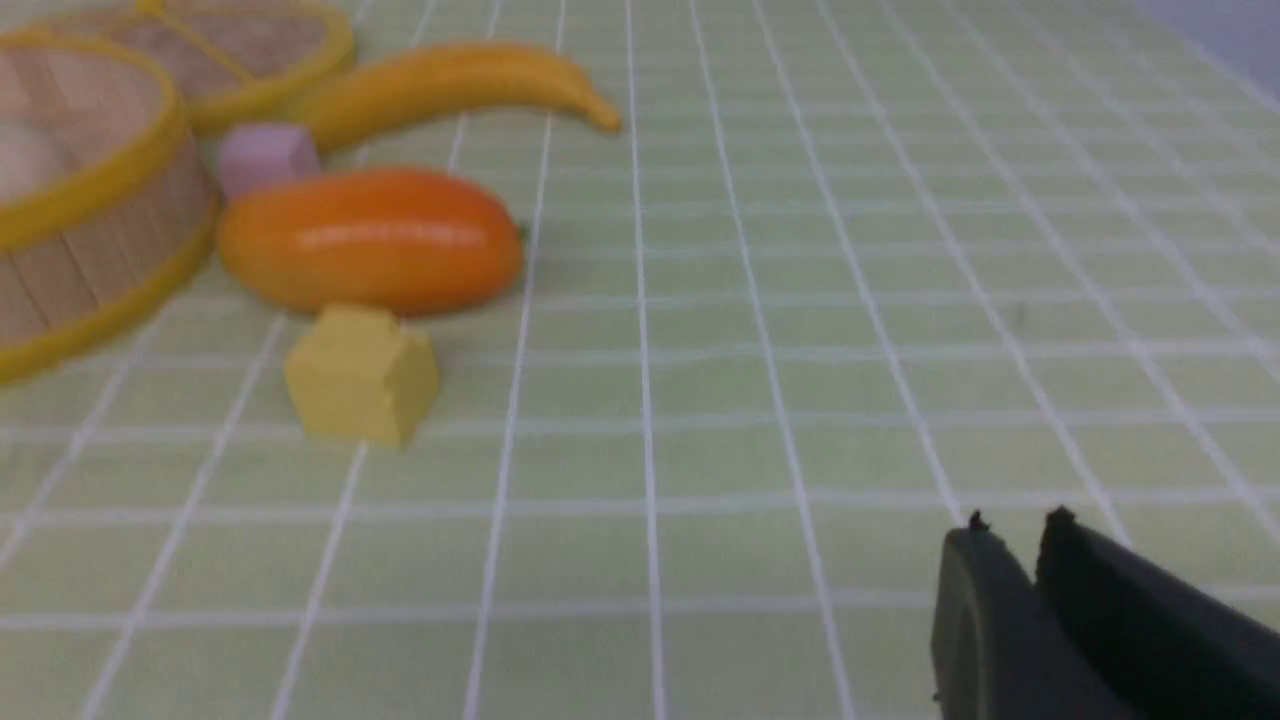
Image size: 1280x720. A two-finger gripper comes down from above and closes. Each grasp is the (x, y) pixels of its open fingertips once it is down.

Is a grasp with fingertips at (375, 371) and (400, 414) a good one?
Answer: No

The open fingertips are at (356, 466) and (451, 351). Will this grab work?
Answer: Yes

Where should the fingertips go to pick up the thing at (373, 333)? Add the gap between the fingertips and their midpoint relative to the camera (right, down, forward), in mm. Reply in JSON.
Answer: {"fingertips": [[231, 424], [496, 362]], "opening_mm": 89, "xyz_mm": [-100, 5, 314]}

